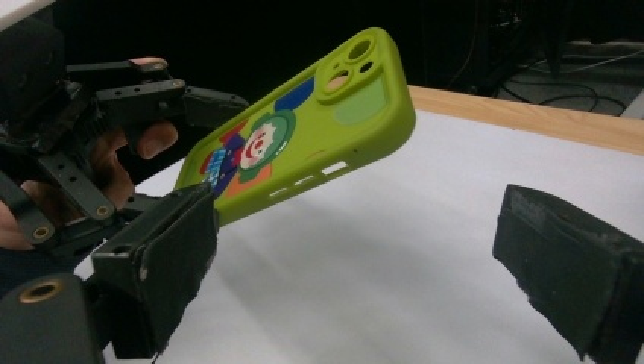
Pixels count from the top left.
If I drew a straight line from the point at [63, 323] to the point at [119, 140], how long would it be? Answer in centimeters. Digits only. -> 19.3
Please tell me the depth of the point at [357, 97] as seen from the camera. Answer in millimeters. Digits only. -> 140
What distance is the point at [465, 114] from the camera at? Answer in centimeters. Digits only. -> 47.0
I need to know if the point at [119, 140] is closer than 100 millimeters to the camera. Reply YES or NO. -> NO
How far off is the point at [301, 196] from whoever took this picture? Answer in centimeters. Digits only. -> 39.4
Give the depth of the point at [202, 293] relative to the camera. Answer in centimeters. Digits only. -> 31.8
